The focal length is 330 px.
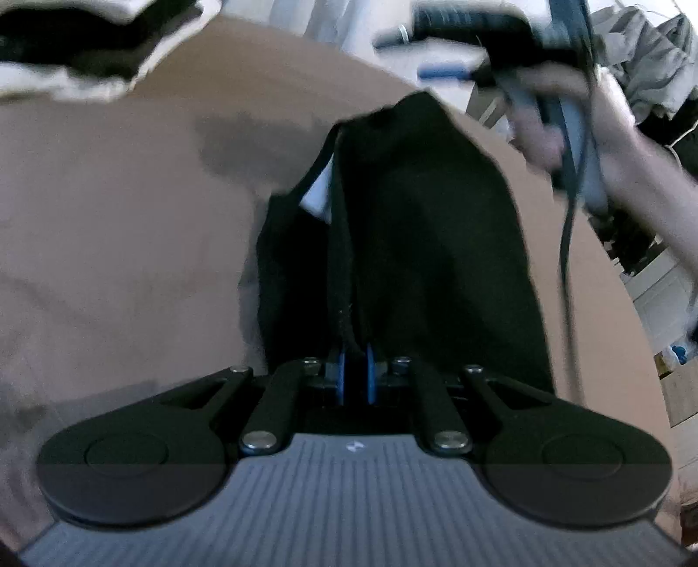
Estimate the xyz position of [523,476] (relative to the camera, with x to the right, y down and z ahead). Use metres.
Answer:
(0.032, 0.038, 0.045)

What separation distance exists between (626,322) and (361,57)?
95.3cm

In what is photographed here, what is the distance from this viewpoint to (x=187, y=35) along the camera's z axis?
380 millimetres

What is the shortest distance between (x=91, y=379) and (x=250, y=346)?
0.288 ft

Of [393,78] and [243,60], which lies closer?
[243,60]

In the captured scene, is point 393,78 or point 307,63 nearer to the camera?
point 307,63

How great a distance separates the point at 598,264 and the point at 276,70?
76.1cm

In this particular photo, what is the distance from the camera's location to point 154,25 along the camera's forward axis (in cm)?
24.0

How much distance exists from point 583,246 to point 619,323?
0.207 metres

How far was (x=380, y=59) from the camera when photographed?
80.7cm

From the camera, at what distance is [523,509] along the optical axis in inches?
1.48

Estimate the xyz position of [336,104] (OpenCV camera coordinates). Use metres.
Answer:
(-0.021, -0.229, 0.408)

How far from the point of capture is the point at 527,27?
0.140 meters

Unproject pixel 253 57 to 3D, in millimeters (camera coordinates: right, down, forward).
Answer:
(-154, -336, 417)

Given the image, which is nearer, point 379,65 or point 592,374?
point 592,374

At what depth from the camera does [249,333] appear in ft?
0.549

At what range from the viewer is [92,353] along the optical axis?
0.384 feet

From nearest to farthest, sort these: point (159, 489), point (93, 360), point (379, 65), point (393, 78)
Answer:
point (159, 489) < point (93, 360) < point (393, 78) < point (379, 65)

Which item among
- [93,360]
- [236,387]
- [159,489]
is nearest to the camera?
[159,489]

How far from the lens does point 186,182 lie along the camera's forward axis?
21.0 centimetres

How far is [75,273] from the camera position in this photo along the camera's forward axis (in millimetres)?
133

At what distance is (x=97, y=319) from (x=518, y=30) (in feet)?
0.970
